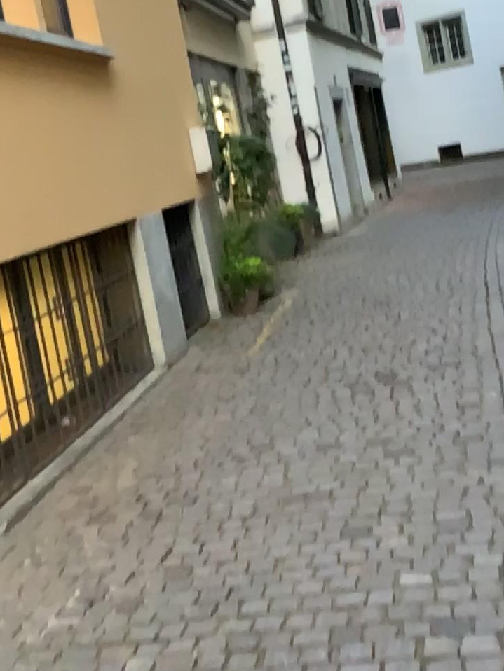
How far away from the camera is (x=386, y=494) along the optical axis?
3989 mm

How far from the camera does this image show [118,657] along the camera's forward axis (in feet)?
10.2

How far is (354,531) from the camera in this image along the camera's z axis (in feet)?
12.2

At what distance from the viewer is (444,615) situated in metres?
3.03

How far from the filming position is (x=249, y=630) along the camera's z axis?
3.12m
